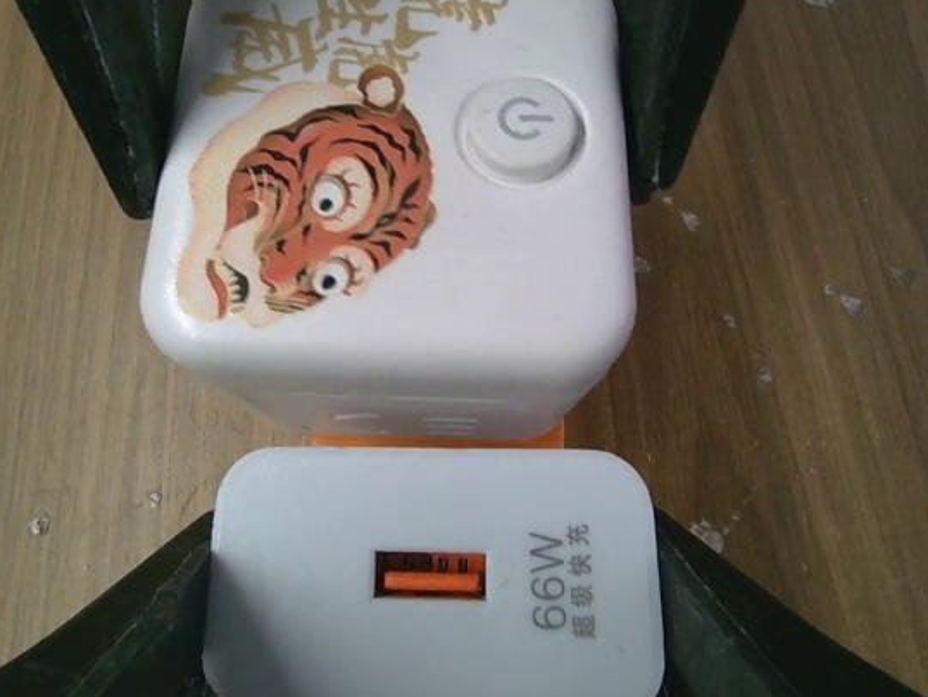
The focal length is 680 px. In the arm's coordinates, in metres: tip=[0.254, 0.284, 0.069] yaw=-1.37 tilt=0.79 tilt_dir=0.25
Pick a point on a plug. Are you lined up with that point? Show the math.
Plug: at (438, 585)
Where the gripper would land if lowered vertically: (432, 548)
Error right in the image ~ 0.001 m
Error up in the image ~ -0.003 m
Image right, in the arm's axes = (cos(yaw), sin(yaw)) = (cos(-1.37), sin(-1.37)) = (0.199, -0.980)
Image up, in the arm's axes = (-sin(yaw), cos(yaw)) = (0.980, 0.199)
Move = error right * image right + error up * image up = 0.001 * (0.199, -0.980) + (-0.003) * (0.980, 0.199) = (-0.003, -0.002) m
Goal = tip + move = (0.254, 0.284) + (-0.003, -0.002) = (0.251, 0.282) m
Length of the move = sqrt((-0.003)**2 + (-0.002)**2) = 0.004 m
Lined up (within 0.02 m)? 0.004 < 0.02, so yes
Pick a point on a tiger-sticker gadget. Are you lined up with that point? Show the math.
Tiger-sticker gadget: at (313, 188)
Where the gripper would land if lowered vertically: (432, 548)
Error right in the image ~ -0.011 m
Error up in the image ~ 0.039 m
Image right, in the arm's axes = (cos(yaw), sin(yaw)) = (cos(-1.37), sin(-1.37)) = (0.199, -0.980)
Image up, in the arm's axes = (-sin(yaw), cos(yaw)) = (0.980, 0.199)
Move = error right * image right + error up * image up = -0.011 * (0.199, -0.980) + 0.039 * (0.980, 0.199) = (0.036, 0.019) m
Goal = tip + move = (0.254, 0.284) + (0.036, 0.019) = (0.290, 0.303) m
Length of the move = sqrt(0.036**2 + 0.019**2) = 0.041 m
Lined up (within 0.02 m)? 0.041 >= 0.02, so no
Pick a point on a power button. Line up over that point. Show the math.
Power button: at (520, 131)
Where the gripper would land if lowered vertically: (432, 548)
Error right in the image ~ 0.012 m
Error up in the image ~ 0.045 m
Image right, in the arm's axes = (cos(yaw), sin(yaw)) = (cos(-1.37), sin(-1.37)) = (0.199, -0.980)
Image up, in the arm's axes = (-sin(yaw), cos(yaw)) = (0.980, 0.199)
Move = error right * image right + error up * image up = 0.012 * (0.199, -0.980) + 0.045 * (0.980, 0.199) = (0.046, -0.003) m
Goal = tip + move = (0.254, 0.284) + (0.046, -0.003) = (0.300, 0.281) m
Length of the move = sqrt(0.046**2 + (-0.003)**2) = 0.046 m
Lined up before the move (within 0.02 m)? 0.046 >= 0.02, so no
